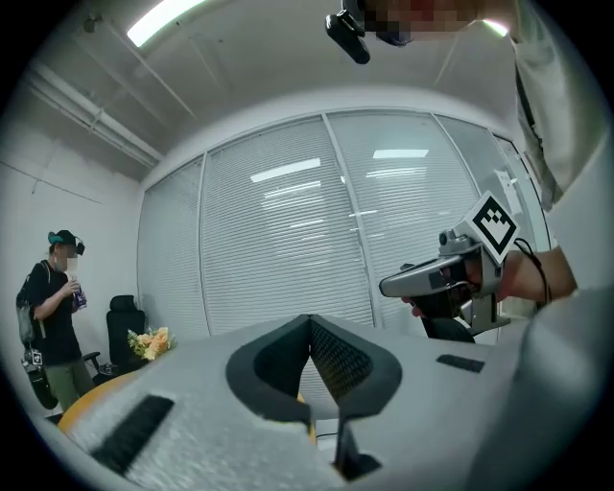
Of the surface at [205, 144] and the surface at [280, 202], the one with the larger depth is the surface at [205, 144].
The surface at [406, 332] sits twenty-six inches from the camera.
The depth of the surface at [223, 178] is thirty-nine inches.
